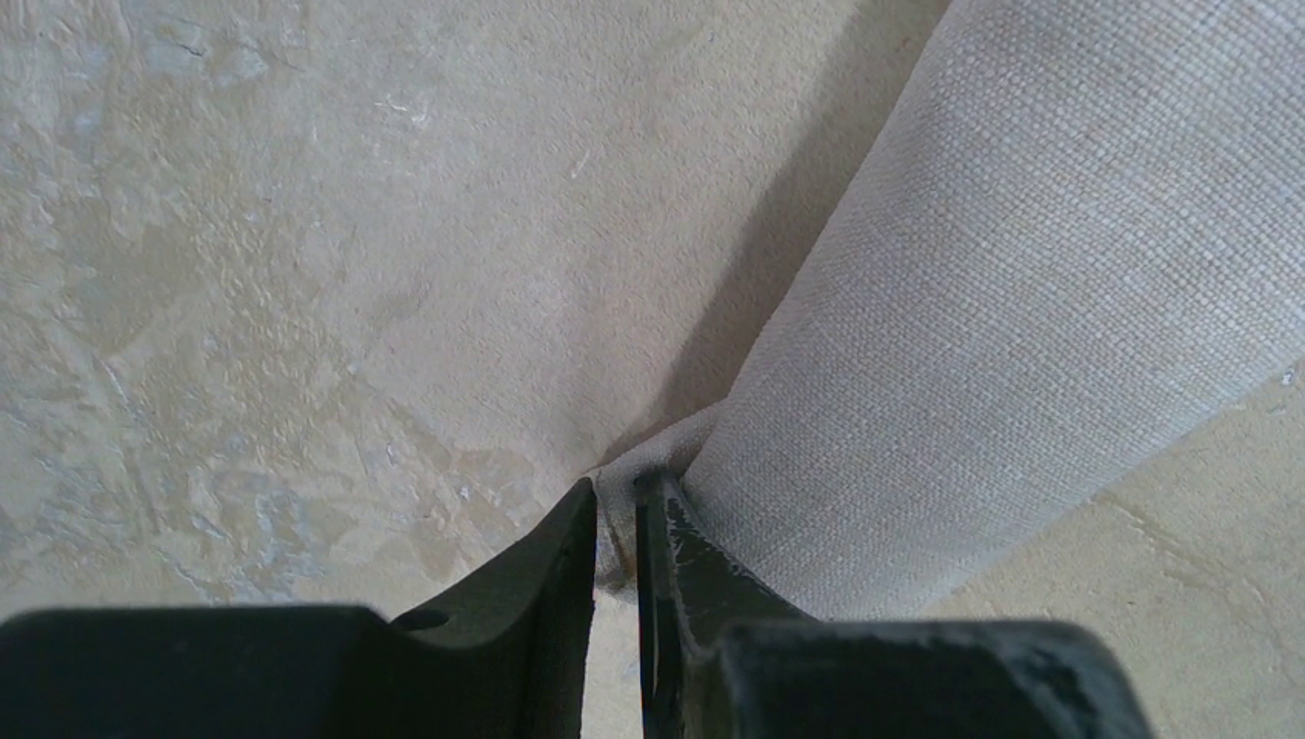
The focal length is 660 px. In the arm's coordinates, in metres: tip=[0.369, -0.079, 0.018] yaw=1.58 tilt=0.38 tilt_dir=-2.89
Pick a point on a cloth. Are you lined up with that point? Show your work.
Cloth: pixel (1044, 300)
Spot straight below the gripper: (629, 479)
Gap right in the image ~ 0.066 m
Gap up in the image ~ 0.056 m
Image right, in the arm's axes = (cos(yaw), sin(yaw)) = (cos(1.58), sin(1.58)) = (-0.009, 1.000)
Image up, in the arm's axes = (-sin(yaw), cos(yaw)) = (-1.000, -0.009)
Move = gap right * image right + gap up * image up = 0.066 * (-0.009, 1.000) + 0.056 * (-1.000, -0.009) = (-0.057, 0.065) m
New position = tip + move = (0.369, -0.079) + (-0.057, 0.065) = (0.312, -0.014) m
Length of the move = sqrt((-0.057)**2 + 0.065**2) = 0.086 m
Lined up (within 0.02 m)? 0.086 >= 0.02, so no
